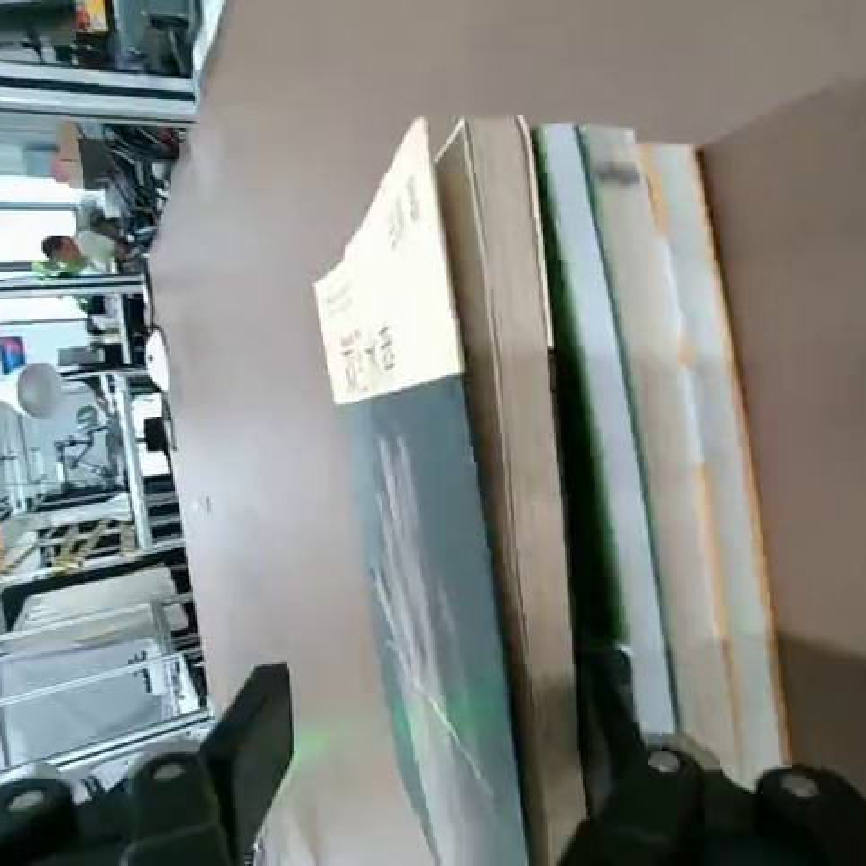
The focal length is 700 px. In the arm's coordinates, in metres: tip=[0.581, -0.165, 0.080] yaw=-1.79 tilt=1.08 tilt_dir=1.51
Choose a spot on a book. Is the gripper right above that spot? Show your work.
Book: at (673, 163)
Spot straight below the gripper: (479, 668)
Offset right in the image ≈ -0.006 m, ignoring height (the point only appears right of the landing spot because of the viewpoint)
Offset up in the image ≈ 0.112 m
Image right, in the arm's axes = (cos(yaw), sin(yaw)) = (cos(-1.79), sin(-1.79)) = (-0.217, -0.976)
Image up, in the arm's axes = (-sin(yaw), cos(yaw)) = (0.976, -0.217)
Move = offset right · image right + offset up · image up = -0.006 · (-0.217, -0.976) + 0.112 · (0.976, -0.217) = (0.111, -0.018) m
New position = tip + move = (0.581, -0.165) + (0.111, -0.018) = (0.692, -0.183) m
Length of the move = √(0.111² + (-0.018)²) = 0.112 m
Lined up (within 0.02 m)? 0.112 ≥ 0.02, so no
